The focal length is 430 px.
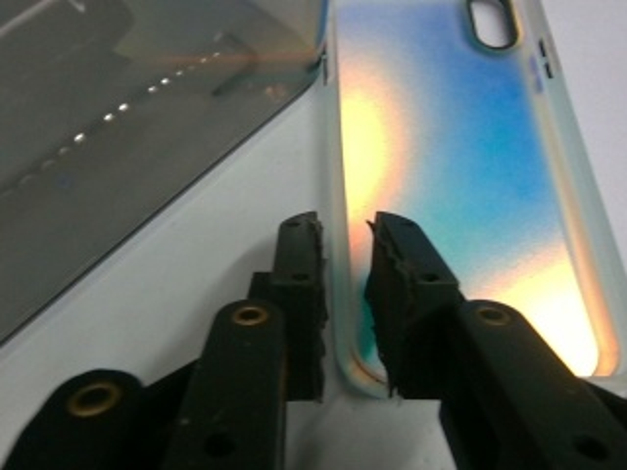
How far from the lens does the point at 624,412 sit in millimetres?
57

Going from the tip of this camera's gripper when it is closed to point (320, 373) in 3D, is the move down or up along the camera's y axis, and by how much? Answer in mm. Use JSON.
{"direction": "down", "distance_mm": 18}

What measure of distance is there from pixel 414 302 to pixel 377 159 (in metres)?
0.067

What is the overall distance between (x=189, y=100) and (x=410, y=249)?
0.297 feet

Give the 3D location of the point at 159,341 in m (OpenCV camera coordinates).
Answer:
(-0.038, 0.026, 0.103)

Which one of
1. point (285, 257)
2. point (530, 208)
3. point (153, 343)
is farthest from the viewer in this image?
point (530, 208)

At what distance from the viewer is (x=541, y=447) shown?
4.5 cm

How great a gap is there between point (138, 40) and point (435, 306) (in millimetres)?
134

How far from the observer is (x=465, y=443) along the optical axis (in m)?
0.065

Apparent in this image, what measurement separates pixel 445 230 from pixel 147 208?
0.082 meters

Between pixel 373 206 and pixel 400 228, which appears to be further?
pixel 373 206

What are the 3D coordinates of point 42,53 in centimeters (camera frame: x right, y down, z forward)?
(-9.1, -6.1, 13.9)

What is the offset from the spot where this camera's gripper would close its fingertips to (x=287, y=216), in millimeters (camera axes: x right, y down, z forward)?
(-15, -13, 6)

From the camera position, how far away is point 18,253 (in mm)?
110

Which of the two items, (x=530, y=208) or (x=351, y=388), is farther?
(x=530, y=208)

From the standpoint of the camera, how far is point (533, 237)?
4.78 inches

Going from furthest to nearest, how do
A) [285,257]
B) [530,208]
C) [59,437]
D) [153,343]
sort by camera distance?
1. [530,208]
2. [153,343]
3. [285,257]
4. [59,437]

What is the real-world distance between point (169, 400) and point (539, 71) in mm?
155

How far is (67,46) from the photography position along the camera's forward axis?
14.1 centimetres

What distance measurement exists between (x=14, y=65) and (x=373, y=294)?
5.43 inches

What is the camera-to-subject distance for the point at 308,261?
0.081 m

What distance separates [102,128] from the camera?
0.421 feet

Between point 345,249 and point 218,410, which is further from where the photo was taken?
point 345,249

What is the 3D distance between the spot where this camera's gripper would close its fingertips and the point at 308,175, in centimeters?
2.9

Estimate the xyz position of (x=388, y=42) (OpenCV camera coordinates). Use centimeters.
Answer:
(2.6, -6.8, 15.0)

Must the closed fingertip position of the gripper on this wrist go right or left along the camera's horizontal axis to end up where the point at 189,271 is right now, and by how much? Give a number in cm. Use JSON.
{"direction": "left", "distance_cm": 4.0}

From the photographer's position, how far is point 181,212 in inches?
4.64
